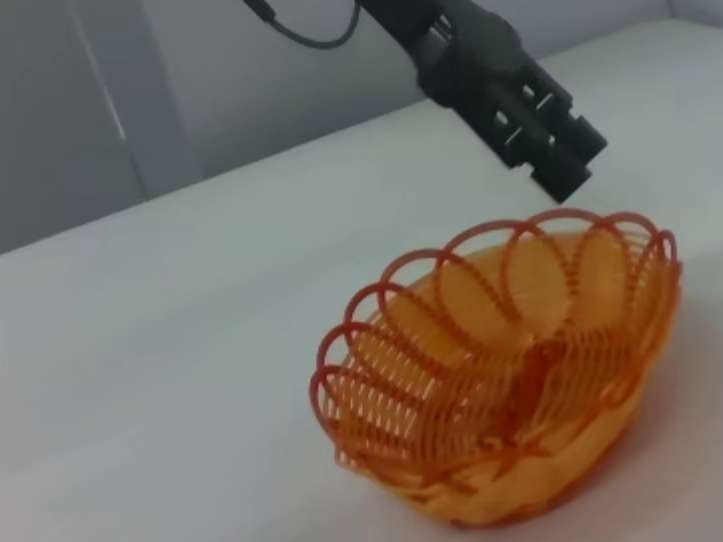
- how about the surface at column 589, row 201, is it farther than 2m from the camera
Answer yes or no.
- No.
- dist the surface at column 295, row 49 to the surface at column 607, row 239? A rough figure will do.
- approx 0.48m
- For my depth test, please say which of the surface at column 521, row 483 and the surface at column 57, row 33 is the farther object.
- The surface at column 57, row 33 is the more distant one.
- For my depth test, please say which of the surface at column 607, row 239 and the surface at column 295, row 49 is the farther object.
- The more distant is the surface at column 295, row 49.
